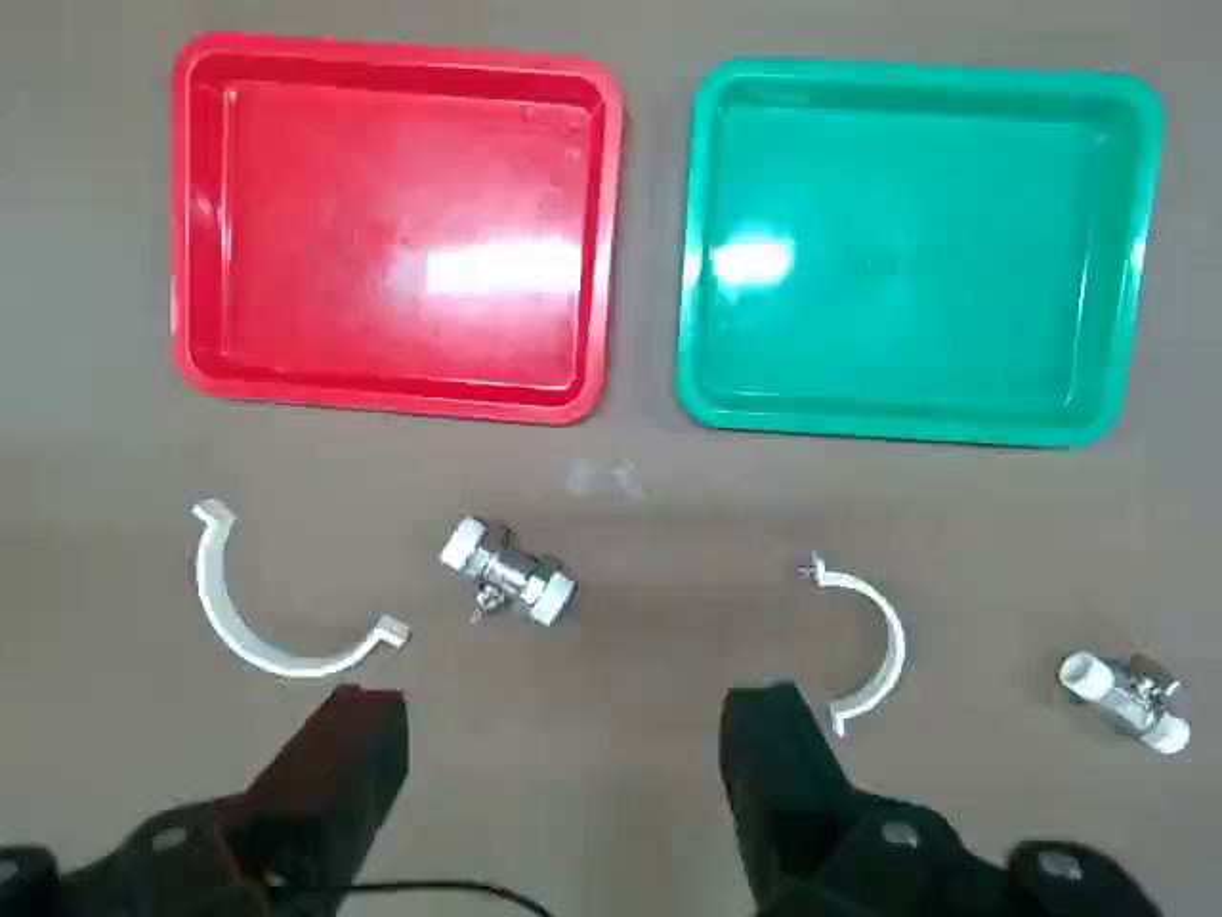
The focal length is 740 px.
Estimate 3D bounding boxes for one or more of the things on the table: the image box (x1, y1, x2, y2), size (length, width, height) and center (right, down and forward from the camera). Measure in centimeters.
1. green tray: [678, 59, 1161, 447]; [32.9, 26.7, 2.9]; [22.1, -14.9, 55.0] cm
2. metal valve: [439, 516, 577, 627]; [10.2, 7.3, 4.2]; [-8.6, 9.6, 58.8] cm
3. red tray: [172, 34, 624, 424]; [33.2, 26.5, 2.5]; [-16.5, -17.1, 56.6] cm
4. white curved plastic clip: [800, 554, 907, 737]; [15.3, 6.9, 1.9]; [20.0, 14.6, 59.3] cm

